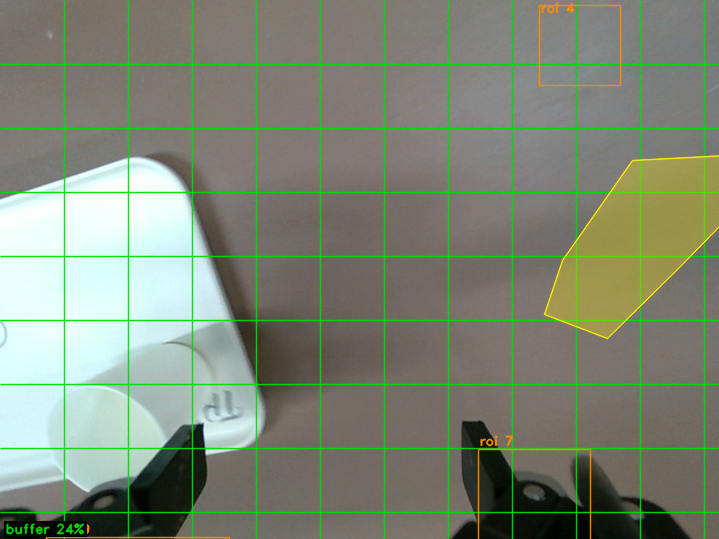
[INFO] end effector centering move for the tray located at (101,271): 17.2 cm left; 4.3 cm up.
